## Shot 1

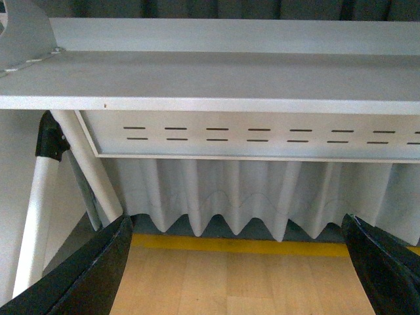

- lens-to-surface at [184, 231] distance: 85 cm.
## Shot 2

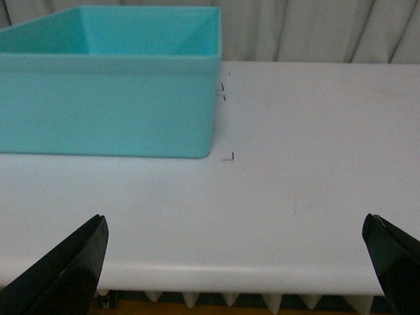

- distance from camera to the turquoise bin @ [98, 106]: 31 cm.
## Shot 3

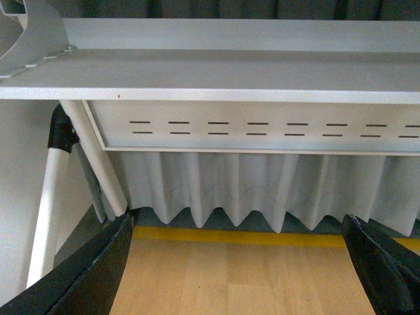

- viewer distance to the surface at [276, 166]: 71 cm.
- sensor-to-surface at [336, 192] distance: 77 cm.
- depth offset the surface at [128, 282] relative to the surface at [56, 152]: 16 cm.
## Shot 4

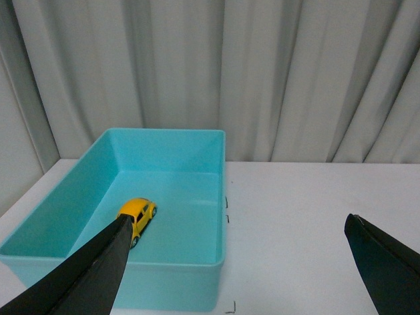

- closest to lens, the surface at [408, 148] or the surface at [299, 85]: The surface at [299, 85].
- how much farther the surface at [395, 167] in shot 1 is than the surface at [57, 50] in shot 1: 17 cm.
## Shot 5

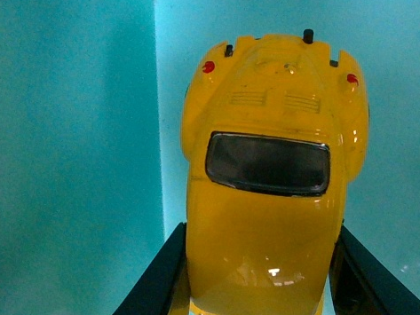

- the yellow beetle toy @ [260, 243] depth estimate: 8 cm.
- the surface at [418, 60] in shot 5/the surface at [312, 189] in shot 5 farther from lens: The surface at [418, 60] in shot 5.
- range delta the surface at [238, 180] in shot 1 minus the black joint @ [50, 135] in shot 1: 25 cm.
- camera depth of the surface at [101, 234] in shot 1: 8 cm.
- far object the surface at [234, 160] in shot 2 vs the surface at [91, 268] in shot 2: The surface at [234, 160] in shot 2.
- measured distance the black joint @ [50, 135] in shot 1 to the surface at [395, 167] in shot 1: 82 cm.
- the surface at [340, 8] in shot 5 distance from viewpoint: 15 cm.
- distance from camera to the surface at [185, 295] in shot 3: 66 cm.
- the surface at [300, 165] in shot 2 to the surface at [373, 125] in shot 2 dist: 17 cm.
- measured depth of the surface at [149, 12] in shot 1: 56 cm.
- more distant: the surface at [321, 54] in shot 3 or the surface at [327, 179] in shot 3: The surface at [327, 179] in shot 3.
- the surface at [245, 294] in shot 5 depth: 8 cm.
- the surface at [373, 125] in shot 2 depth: 45 cm.
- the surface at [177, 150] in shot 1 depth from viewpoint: 61 cm.
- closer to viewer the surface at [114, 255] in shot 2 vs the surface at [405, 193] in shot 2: The surface at [114, 255] in shot 2.
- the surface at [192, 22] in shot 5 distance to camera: 17 cm.
